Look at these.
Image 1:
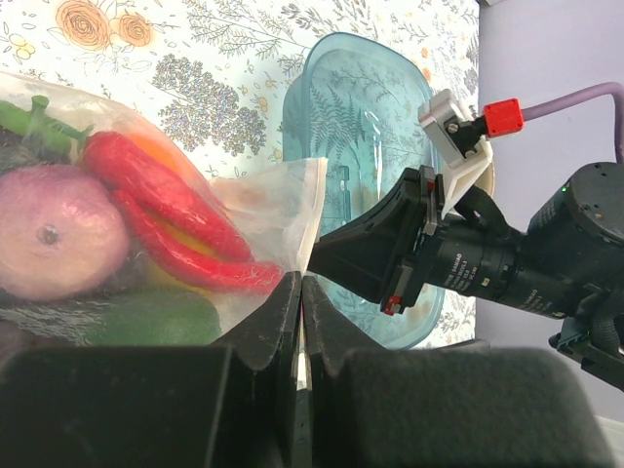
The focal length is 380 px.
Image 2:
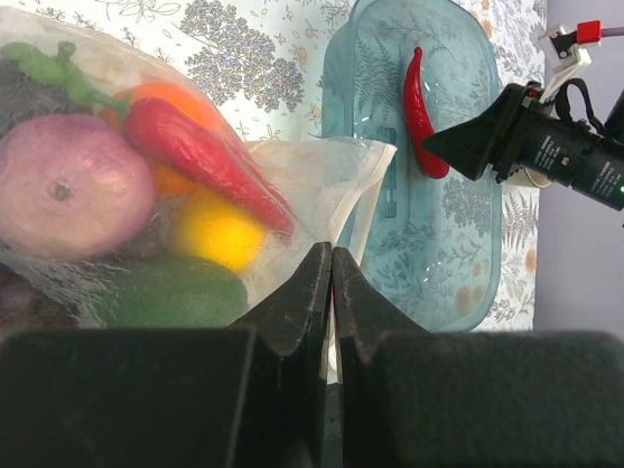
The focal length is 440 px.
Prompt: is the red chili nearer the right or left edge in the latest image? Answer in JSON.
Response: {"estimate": "left"}

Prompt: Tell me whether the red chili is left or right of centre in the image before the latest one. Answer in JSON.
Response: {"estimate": "left"}

